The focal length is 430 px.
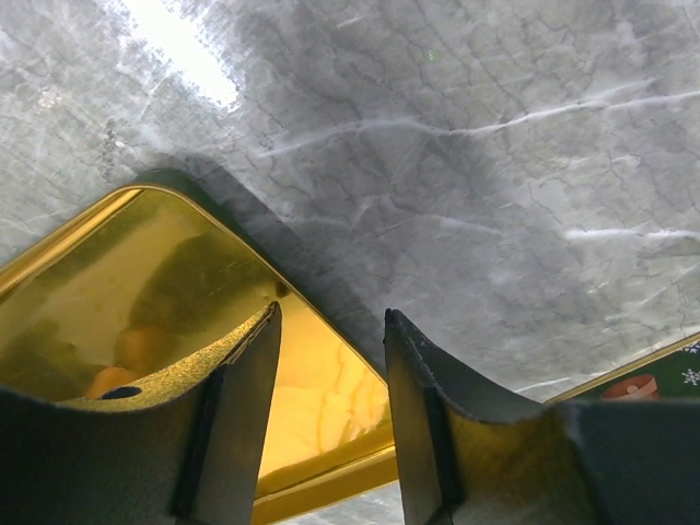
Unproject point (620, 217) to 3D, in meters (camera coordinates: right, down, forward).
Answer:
(0.090, -0.016, 0.140)

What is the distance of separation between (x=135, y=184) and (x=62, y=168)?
0.92 inches

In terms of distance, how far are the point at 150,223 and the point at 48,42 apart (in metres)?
0.053

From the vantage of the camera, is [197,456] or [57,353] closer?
[197,456]

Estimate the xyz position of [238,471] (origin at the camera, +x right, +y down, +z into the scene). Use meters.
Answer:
(-0.025, 0.047, 0.097)

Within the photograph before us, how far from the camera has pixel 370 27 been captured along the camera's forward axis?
10.7cm

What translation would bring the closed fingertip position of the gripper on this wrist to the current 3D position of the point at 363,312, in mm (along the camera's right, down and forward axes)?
(12, 0, 13)

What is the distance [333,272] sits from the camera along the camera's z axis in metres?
0.151

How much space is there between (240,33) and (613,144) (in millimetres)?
110

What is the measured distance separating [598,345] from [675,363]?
0.030 m

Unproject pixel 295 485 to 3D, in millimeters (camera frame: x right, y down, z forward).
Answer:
(-28, 117, 227)

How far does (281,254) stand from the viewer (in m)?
0.146

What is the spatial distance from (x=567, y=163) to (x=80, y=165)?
5.75 inches

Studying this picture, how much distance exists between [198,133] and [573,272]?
0.134 metres

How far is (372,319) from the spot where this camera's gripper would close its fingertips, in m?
0.021

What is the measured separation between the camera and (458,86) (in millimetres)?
116

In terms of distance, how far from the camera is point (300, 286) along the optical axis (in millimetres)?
154

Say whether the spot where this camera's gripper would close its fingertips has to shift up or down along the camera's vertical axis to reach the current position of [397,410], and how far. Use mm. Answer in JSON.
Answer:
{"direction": "down", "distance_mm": 19}

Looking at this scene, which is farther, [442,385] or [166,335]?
[166,335]

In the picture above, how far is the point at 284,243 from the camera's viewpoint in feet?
0.470

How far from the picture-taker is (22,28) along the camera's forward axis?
105 mm

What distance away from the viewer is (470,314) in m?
0.164

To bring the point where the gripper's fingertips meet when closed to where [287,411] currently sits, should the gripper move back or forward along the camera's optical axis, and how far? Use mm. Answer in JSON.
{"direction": "forward", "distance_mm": 44}

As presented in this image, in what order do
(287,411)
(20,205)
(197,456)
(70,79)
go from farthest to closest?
(287,411)
(20,205)
(70,79)
(197,456)

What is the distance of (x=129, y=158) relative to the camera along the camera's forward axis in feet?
0.409

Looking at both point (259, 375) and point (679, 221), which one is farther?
point (679, 221)

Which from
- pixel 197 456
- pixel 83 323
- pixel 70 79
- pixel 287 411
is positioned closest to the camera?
pixel 197 456
